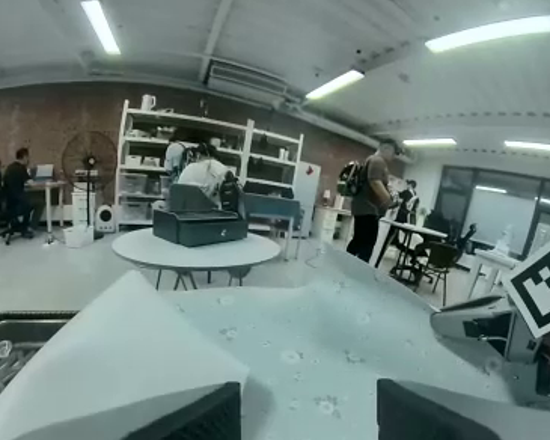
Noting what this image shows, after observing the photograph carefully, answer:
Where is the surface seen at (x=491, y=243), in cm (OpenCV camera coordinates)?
(489.5, 27.5, 382.8)

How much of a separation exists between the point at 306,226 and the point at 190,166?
3.250 metres

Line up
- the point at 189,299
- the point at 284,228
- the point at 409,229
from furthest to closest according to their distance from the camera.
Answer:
the point at 284,228, the point at 409,229, the point at 189,299

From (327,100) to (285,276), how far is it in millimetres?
3751

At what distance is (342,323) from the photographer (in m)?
0.305

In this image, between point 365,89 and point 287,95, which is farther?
point 287,95

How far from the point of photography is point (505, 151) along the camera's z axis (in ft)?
11.479

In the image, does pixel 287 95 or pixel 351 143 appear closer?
pixel 287 95

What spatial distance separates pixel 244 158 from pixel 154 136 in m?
1.513

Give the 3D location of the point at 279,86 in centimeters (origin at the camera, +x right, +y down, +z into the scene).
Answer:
(3.0, -231.9, 384.7)

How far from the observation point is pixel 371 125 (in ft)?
16.645

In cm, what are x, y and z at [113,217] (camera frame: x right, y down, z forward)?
(-248.5, -13.0, 327.0)

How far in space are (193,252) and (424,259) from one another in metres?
2.624

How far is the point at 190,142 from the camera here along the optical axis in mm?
3908

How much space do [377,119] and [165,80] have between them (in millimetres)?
4238

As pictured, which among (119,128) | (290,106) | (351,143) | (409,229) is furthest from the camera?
(351,143)

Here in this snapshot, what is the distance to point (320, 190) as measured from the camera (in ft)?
17.074

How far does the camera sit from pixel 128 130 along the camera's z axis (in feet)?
11.524

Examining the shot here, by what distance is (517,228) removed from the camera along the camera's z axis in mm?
3329

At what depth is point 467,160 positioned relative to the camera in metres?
4.502

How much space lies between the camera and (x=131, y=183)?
3.344 m

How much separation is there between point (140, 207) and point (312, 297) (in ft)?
12.622

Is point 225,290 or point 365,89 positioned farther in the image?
point 365,89
